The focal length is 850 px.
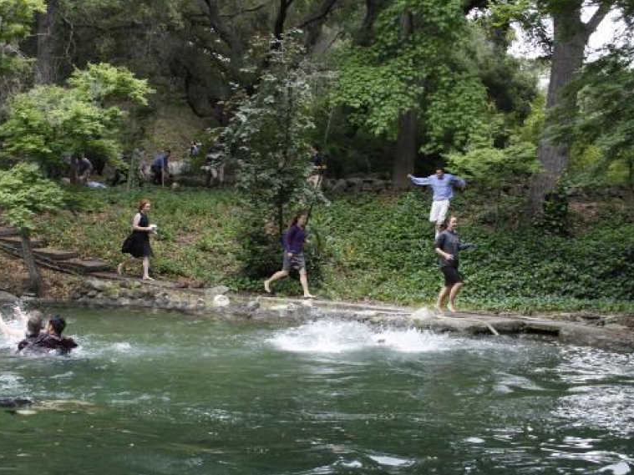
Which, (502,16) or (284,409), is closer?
(284,409)

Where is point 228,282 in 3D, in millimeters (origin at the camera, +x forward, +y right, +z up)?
(18934, -1989, -1013)

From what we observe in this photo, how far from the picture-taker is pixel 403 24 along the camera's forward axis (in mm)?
24787

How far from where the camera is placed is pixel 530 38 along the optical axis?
25132 mm

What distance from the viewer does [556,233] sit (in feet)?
70.9

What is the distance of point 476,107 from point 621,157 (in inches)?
365

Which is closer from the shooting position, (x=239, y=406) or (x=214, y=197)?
(x=239, y=406)

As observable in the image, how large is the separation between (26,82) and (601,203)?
1647 centimetres

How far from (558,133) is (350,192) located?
12039 mm

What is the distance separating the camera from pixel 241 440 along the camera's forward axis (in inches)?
330

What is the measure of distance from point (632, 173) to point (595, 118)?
1301 cm

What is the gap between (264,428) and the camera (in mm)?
8831

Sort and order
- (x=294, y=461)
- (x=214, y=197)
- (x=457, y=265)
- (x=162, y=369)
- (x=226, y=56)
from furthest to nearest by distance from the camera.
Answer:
1. (x=226, y=56)
2. (x=214, y=197)
3. (x=457, y=265)
4. (x=162, y=369)
5. (x=294, y=461)

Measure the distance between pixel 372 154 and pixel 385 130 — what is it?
18.6ft

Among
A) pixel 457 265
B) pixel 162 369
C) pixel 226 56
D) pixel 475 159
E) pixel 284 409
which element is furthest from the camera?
pixel 226 56

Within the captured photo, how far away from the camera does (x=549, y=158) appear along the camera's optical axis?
72.4 feet

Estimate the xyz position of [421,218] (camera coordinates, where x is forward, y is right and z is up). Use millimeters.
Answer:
(23438, 2881, 531)

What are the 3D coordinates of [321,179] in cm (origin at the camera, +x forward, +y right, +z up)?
(2328, 11, 161)

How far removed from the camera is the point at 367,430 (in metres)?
8.85

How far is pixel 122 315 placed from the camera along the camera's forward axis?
654 inches

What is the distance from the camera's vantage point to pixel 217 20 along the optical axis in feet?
89.1

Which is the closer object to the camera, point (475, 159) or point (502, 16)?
point (502, 16)

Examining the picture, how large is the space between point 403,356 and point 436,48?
12966 mm
